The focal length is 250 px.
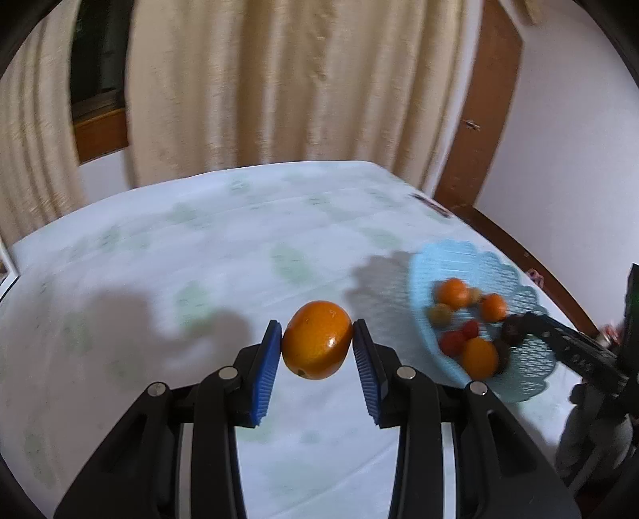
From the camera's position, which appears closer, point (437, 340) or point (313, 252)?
point (437, 340)

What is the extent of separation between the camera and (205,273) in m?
0.260

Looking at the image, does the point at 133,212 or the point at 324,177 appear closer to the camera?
the point at 133,212

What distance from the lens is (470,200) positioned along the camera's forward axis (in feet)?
6.648

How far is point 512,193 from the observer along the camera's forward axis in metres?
1.728

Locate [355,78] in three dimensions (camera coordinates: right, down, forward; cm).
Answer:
(12.9, -62.2, 64.4)

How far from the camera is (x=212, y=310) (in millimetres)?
226

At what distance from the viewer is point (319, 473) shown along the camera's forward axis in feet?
0.428

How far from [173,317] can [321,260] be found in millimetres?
184

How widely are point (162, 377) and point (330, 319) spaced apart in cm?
16.4

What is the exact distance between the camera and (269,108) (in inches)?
20.19

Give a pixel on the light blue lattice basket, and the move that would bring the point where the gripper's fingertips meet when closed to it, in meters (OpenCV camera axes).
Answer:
[451,250], offset (0.173, -0.052, 0.150)

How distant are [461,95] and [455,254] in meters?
1.404

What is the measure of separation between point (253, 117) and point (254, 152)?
0.324ft

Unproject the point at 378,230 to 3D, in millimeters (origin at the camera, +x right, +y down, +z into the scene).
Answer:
(96, -51, 374)

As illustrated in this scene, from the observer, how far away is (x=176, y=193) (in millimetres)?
356

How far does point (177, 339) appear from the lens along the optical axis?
195mm

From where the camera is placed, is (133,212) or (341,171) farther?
(341,171)
